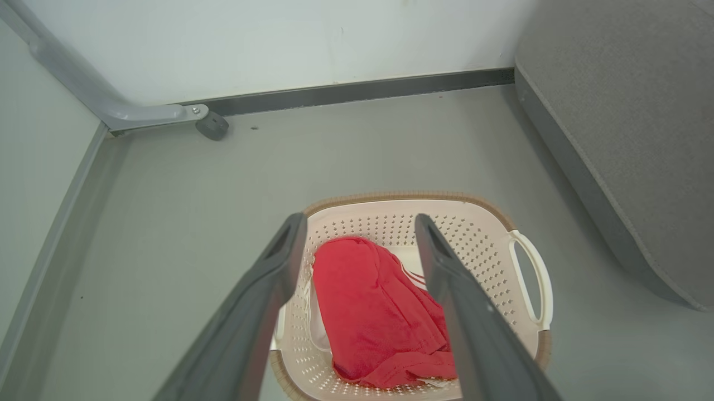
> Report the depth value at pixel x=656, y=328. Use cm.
41.6 centimetres
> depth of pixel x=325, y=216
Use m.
0.371 metres
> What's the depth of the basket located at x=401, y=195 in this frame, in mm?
363 millimetres
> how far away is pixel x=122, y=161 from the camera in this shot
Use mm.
581 millimetres
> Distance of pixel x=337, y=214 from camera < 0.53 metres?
Yes
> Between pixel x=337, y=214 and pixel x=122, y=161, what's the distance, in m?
0.546 metres
